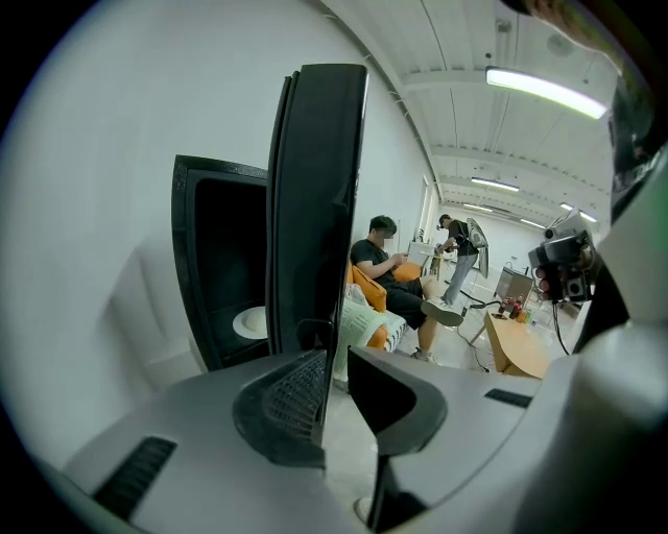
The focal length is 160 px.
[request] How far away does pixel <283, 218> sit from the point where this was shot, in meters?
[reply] Approx. 0.092 meters
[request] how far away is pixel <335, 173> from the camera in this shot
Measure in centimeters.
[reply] Approx. 8.4 centimeters
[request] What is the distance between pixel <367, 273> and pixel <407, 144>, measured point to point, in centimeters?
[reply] Approx. 223.3 centimeters
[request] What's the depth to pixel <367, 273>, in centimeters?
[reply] Approx. 116.3 centimeters
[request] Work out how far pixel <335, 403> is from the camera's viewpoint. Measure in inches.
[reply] Approx. 29.4 inches
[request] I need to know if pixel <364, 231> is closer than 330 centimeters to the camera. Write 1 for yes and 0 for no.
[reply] 1
